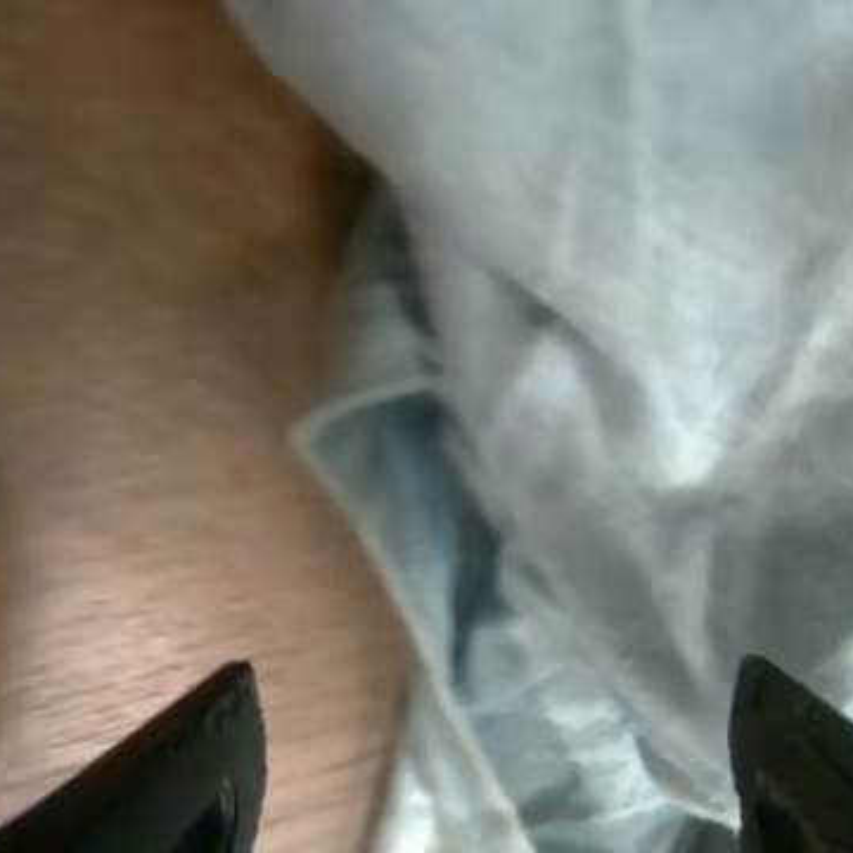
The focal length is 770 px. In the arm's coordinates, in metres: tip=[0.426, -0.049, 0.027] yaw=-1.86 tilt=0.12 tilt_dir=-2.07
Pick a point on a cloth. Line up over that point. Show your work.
Cloth: at (797, 394)
Going straight down, the gripper lands at: (471, 535)
Error right in the picture ≈ 0.053 m
Error up in the picture ≈ 0.023 m
Picture right, in the arm's axes = (cos(yaw), sin(yaw)) = (cos(-1.86), sin(-1.86)) = (-0.285, -0.958)
Picture up, in the arm's axes = (-sin(yaw), cos(yaw)) = (0.958, -0.285)
Move = error right * picture right + error up * picture up = 0.053 * (-0.285, -0.958) + 0.023 * (0.958, -0.285) = (0.007, -0.057) m
New position = tip + move = (0.426, -0.049) + (0.007, -0.057) = (0.433, -0.106) m
Length of the move = sqrt(0.007^2 + (-0.057)^2) = 0.057 m
Lined up to begin with (within 0.02 m)? 0.057 >= 0.02, so no
